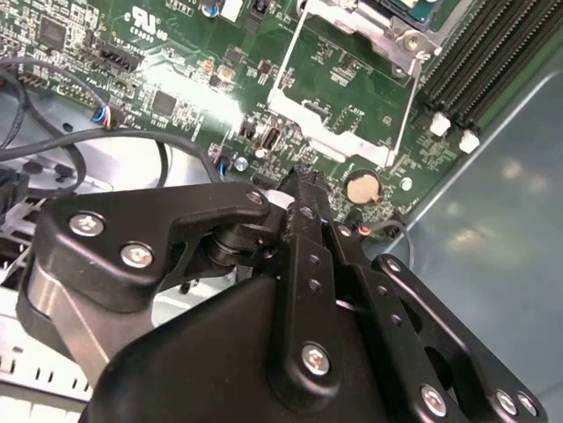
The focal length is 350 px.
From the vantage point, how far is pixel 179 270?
9.6cm

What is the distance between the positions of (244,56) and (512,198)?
0.542 feet

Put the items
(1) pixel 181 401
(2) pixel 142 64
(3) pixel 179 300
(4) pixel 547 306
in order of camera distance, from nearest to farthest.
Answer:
(1) pixel 181 401
(3) pixel 179 300
(2) pixel 142 64
(4) pixel 547 306

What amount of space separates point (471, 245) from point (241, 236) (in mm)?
169

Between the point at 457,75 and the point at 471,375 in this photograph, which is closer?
the point at 471,375

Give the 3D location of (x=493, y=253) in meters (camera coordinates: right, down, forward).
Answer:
(0.136, 0.028, 0.219)

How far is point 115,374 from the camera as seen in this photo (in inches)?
2.02

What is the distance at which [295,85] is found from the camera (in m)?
0.180

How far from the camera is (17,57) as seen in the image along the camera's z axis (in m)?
0.172

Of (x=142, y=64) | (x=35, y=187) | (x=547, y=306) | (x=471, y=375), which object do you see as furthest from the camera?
(x=547, y=306)

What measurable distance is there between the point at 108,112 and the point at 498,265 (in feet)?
0.816

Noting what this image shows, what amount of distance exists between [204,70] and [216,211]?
0.107 meters

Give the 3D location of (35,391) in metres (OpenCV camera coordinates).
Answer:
(-0.136, 0.101, 0.193)

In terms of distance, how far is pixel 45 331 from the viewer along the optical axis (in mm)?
75

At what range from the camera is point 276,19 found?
0.163 metres

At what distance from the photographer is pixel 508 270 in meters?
0.229

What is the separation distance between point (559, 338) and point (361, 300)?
276mm

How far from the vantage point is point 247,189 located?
0.384 ft

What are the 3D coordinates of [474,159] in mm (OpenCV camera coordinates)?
(110, -29, 195)

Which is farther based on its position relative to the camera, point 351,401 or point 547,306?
point 547,306

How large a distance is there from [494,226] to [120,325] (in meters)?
0.212

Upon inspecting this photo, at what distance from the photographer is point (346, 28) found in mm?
158

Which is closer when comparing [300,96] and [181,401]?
[181,401]
